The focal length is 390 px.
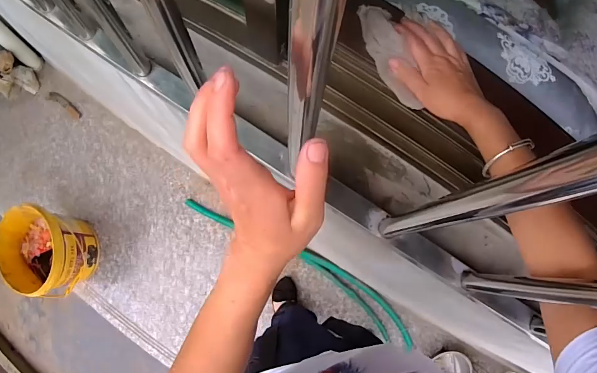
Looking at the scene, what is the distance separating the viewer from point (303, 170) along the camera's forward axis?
0.800 ft

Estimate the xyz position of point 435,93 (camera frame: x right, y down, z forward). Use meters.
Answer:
(0.154, -0.108, 0.417)

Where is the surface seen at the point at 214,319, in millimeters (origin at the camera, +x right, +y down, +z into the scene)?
(-72, 109, 307)

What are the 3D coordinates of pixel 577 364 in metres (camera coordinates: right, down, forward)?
(0.210, 0.137, 0.218)

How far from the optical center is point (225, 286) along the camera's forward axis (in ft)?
0.997

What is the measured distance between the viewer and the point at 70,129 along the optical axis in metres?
1.586

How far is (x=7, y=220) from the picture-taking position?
3.640 feet

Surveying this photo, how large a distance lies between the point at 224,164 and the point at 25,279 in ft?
4.289

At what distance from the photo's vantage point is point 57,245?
110.5 centimetres

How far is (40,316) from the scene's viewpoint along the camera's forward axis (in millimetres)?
1483

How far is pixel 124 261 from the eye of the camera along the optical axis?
1.434 metres

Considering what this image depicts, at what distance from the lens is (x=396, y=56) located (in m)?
0.443

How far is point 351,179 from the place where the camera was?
1.563 ft
